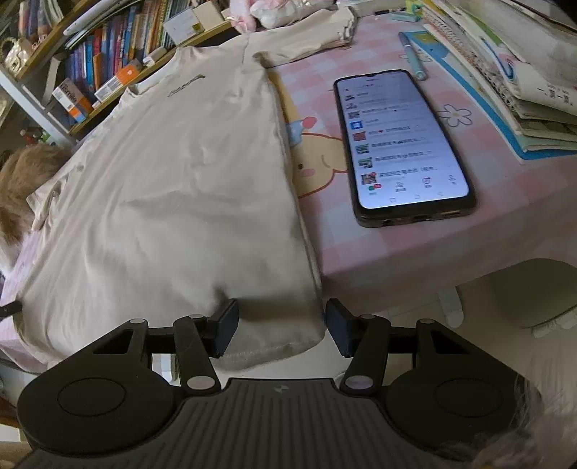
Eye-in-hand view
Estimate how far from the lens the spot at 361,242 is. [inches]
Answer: approx. 6.3 in
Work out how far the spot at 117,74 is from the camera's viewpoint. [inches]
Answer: approx. 20.5 in
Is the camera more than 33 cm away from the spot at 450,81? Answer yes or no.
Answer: no
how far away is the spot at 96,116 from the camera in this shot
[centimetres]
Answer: approx. 60.6 cm
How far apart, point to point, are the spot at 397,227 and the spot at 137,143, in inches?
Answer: approx. 14.9 in
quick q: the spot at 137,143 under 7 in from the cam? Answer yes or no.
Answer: no
